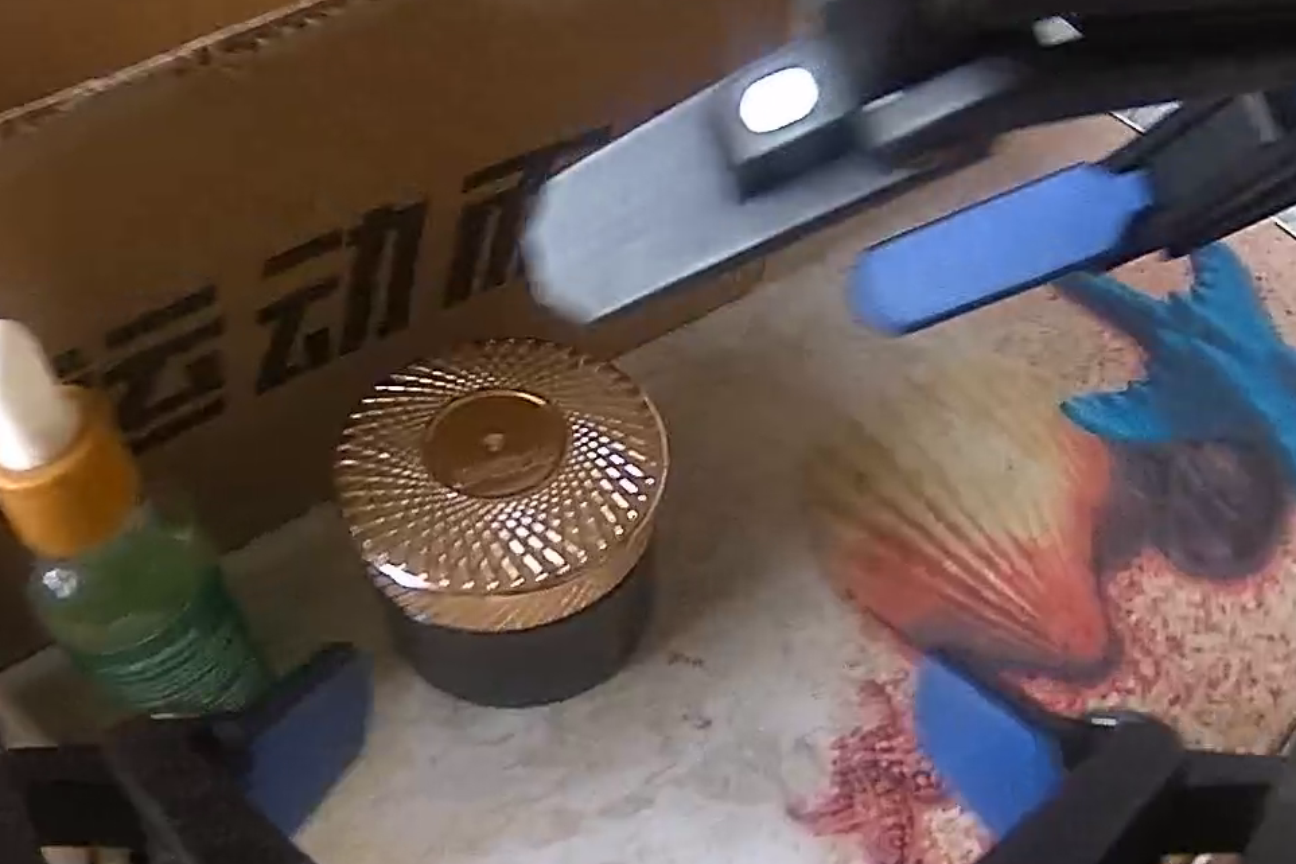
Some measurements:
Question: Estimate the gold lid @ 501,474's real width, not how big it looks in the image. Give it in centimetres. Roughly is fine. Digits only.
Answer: 6

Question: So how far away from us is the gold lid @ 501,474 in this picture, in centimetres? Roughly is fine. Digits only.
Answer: 17

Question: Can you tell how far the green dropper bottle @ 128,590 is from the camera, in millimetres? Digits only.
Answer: 139

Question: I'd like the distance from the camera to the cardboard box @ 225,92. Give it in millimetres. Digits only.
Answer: 142

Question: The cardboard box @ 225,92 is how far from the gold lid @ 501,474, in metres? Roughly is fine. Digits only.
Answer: 0.08

